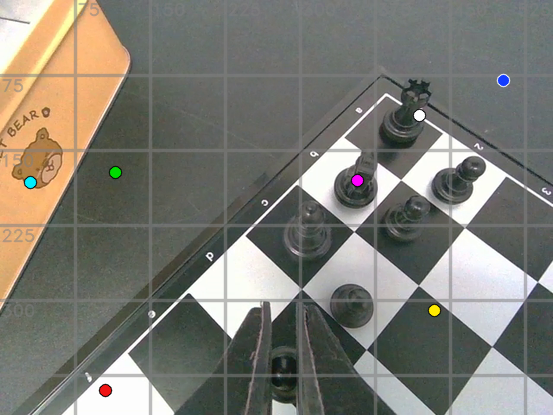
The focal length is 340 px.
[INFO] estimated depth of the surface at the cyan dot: 15 cm
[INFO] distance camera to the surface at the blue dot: 18 cm
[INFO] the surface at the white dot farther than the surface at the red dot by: 2 cm
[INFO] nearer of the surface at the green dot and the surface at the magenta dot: the surface at the magenta dot
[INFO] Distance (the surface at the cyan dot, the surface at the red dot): 10 cm
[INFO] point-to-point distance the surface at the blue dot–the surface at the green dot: 21 cm
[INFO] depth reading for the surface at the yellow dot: 12 cm
